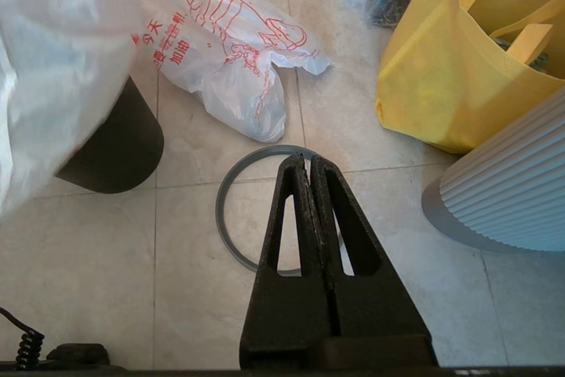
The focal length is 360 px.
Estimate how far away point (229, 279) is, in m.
0.655
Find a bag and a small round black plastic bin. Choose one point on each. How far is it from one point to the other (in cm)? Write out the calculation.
Bag: pixel (459, 87), depth ≈ 54.9 cm
Small round black plastic bin: pixel (114, 161), depth ≈ 56.6 cm
Offset across the image ≈ 55.4 cm
Depth offset = 56.6 - 54.9 = 1.7 cm
Straight-line distance = √(offset across the image² + depth offset²) = √(55.4² + 1.7²) = 55.4 cm
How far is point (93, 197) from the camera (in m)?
0.696
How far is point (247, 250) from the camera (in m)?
0.670
